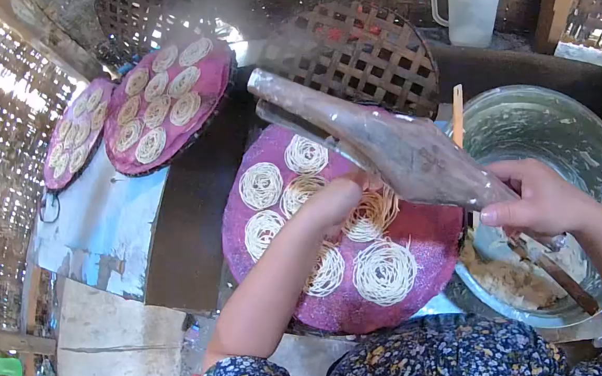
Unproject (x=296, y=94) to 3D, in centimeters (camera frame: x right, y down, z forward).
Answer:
(-0.5, -7.8, 26.1)

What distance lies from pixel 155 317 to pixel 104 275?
93.2cm

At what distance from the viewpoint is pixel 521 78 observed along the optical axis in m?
0.517

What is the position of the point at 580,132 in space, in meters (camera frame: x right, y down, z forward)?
(0.539, -0.120, 0.444)

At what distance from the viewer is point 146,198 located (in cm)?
54.9

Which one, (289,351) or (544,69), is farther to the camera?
(289,351)

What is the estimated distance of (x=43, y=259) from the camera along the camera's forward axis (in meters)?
0.630

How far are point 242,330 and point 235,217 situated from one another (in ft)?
0.702

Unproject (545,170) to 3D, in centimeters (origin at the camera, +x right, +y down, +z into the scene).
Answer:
(21.7, -1.9, 22.6)

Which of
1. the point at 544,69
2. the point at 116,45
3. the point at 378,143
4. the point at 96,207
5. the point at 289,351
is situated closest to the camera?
the point at 378,143

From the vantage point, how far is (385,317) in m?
0.366

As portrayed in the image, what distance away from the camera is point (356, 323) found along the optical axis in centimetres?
37.5

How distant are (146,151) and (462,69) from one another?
25.16 inches

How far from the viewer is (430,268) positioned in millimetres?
376

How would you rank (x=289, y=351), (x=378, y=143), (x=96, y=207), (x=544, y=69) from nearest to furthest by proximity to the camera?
(x=378, y=143), (x=544, y=69), (x=96, y=207), (x=289, y=351)

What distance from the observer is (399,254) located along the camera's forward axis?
0.394 m

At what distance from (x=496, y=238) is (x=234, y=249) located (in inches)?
19.01

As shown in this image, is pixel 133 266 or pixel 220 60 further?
pixel 220 60

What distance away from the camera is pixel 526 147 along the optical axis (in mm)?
567

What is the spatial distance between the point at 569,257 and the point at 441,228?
12.43 inches

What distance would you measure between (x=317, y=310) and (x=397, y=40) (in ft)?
1.689

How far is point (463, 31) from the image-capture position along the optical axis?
23.14 inches

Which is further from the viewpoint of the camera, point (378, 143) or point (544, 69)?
point (544, 69)
